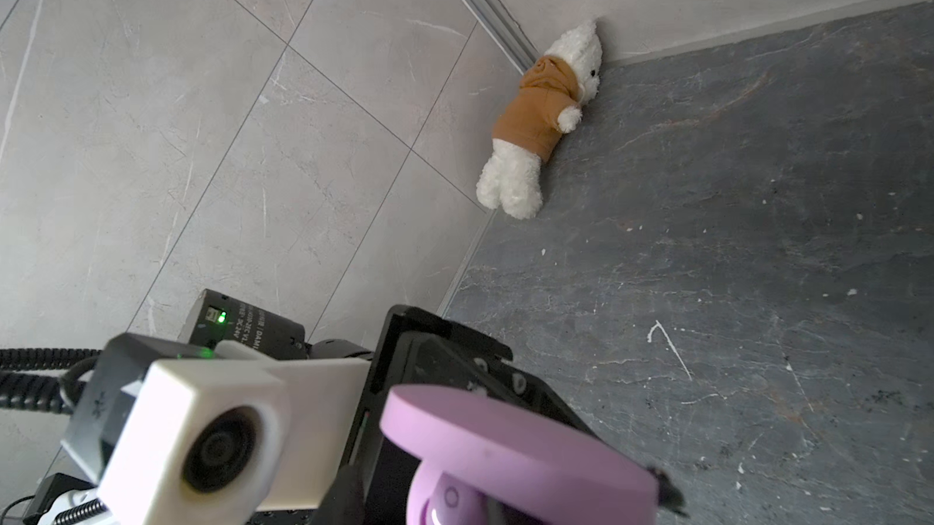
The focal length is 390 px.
The gripper tips — how far from the lilac earbud at (455, 516)? ~0.4 inches.
